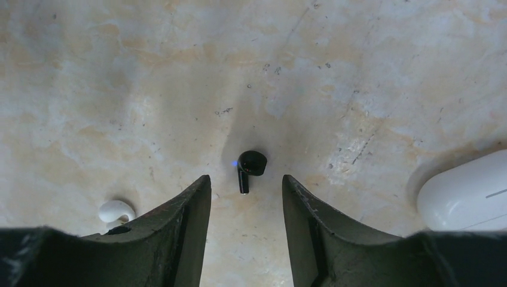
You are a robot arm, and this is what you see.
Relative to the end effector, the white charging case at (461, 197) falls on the right.
